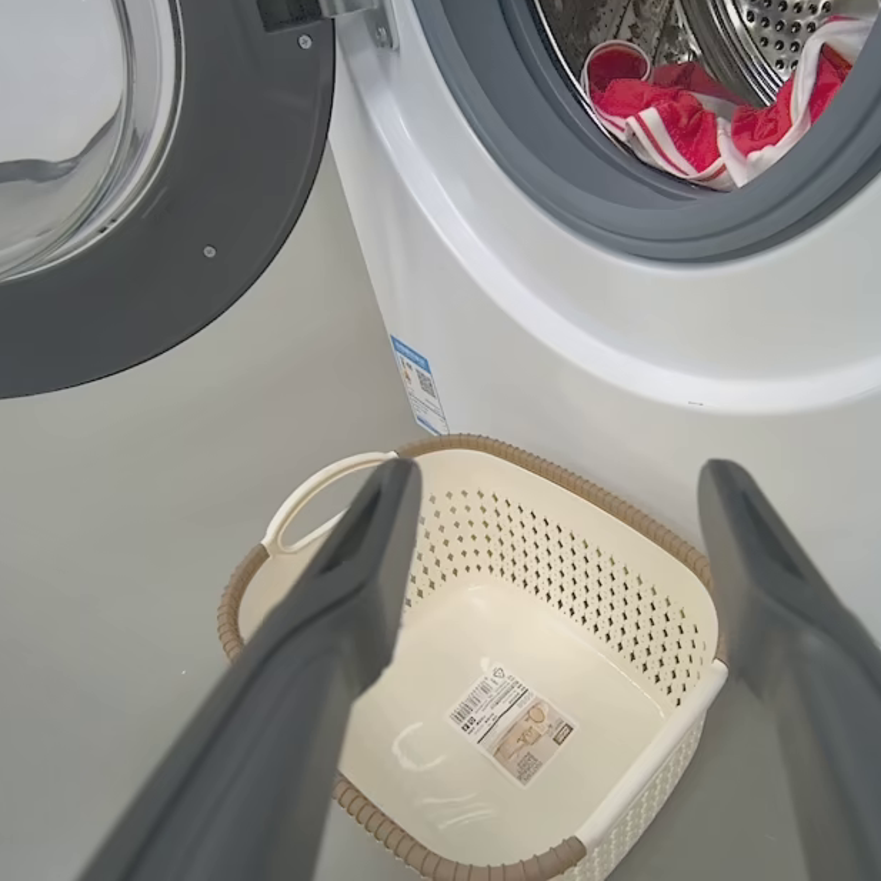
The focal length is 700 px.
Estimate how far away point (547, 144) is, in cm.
41.0
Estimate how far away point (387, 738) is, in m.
0.462
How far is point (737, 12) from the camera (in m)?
0.538
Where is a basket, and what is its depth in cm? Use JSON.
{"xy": [527, 718], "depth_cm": 45.9}
